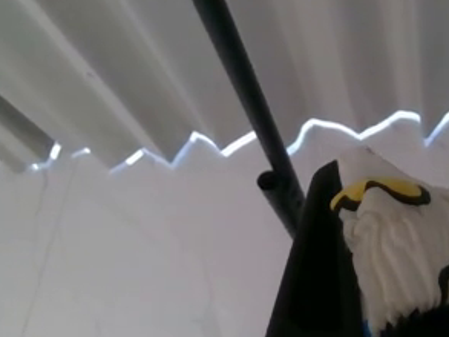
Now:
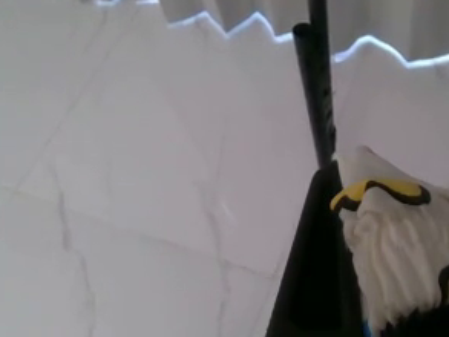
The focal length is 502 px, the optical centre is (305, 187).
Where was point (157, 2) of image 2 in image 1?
[89, 151]
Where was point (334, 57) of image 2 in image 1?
[289, 149]
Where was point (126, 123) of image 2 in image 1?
[99, 283]
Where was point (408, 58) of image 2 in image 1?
[357, 130]
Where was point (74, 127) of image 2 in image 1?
[45, 306]
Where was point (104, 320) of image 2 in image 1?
out of view
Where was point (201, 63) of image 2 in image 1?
[157, 196]
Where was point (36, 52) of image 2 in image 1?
out of view
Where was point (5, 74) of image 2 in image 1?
out of view
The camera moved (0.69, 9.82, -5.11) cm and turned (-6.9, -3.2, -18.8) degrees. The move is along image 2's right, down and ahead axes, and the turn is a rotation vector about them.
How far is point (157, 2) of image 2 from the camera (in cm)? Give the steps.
Same point in image 1: (89, 151)
Lens distortion: small
Corrected for the turn = (89, 151) rotated by (6.9, 3.2, 18.8) degrees = (149, 28)
Parallax in y = 28 − 2 = 26 px
Pixels from centre = 28 − 187 = -159 px
Depth = (focal length × move down − pixels from centre × move ahead) / parallax = (502 × 9.82 − (-159) × (-5.11)) / 26 = (4929.64 − 812.49) / 26 = 4117.15 / 26 = 158.4 cm
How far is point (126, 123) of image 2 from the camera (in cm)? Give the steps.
Same point in image 1: (99, 283)
Lens distortion: small
Corrected for the turn = (99, 283) rotated by (6.9, 3.2, 18.8) degrees = (123, 157)
Parallax in y = 157 − 123 = 34 px
Pixels from centre = 157 − 187 = -30 px
Depth = (focal length × move down − pixels from centre × move ahead) / parallax = (502 × 9.82 − (-30) × (-5.11)) / 34 = (4929.64 − 153.3) / 34 = 4776.34 / 34 = 140.5 cm
